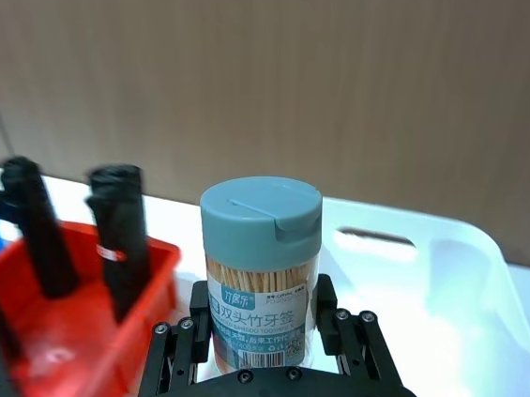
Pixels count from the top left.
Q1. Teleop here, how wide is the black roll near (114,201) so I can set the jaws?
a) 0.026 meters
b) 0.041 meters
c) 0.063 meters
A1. b) 0.041 meters

